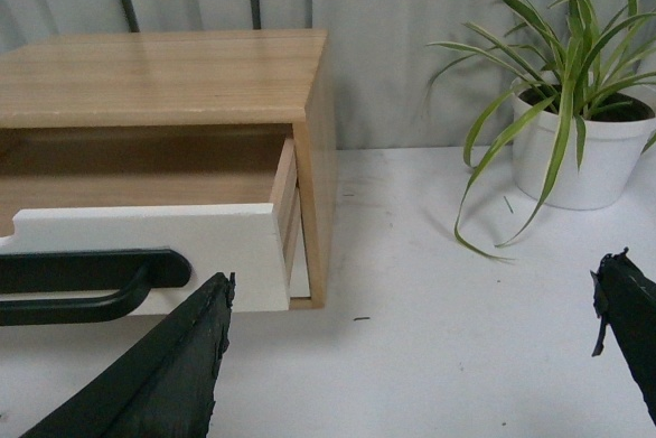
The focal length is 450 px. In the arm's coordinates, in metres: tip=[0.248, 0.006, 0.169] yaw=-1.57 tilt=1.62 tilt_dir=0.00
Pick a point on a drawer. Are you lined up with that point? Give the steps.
Drawer: at (168, 236)
Going straight down, the gripper lands: below the image
Offset right in the image ≈ -0.115 m
Offset up in the image ≈ 0.125 m
Image right, in the arm's axes = (cos(yaw), sin(yaw)) = (cos(-1.57), sin(-1.57)) = (0.001, -1.000)
Image up, in the arm's axes = (-sin(yaw), cos(yaw)) = (1.000, 0.001)
Move = offset right × image right + offset up × image up = -0.115 × (0.001, -1.000) + 0.125 × (1.000, 0.001) = (0.125, 0.115) m
Target = tip + move = (0.248, 0.006) + (0.125, 0.115) = (0.373, 0.121) m
Length of the move = √(0.125² + 0.115²) = 0.170 m
Lined up (within 0.02 m)? 0.170 ≥ 0.02, so no
